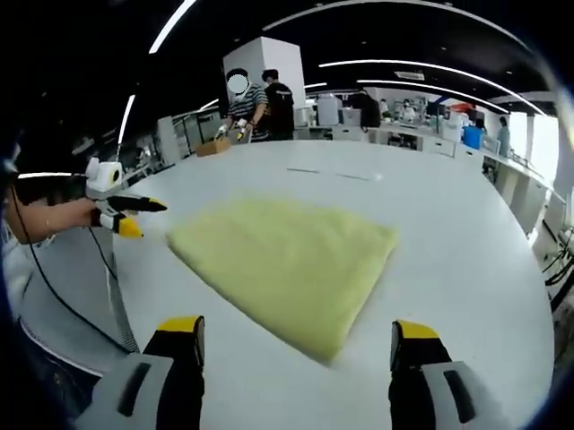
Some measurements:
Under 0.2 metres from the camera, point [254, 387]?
yes
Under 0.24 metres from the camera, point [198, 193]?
no
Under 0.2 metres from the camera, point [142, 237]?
no
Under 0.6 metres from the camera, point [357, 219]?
yes
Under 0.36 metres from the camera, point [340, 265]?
yes
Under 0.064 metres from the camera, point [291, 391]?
no
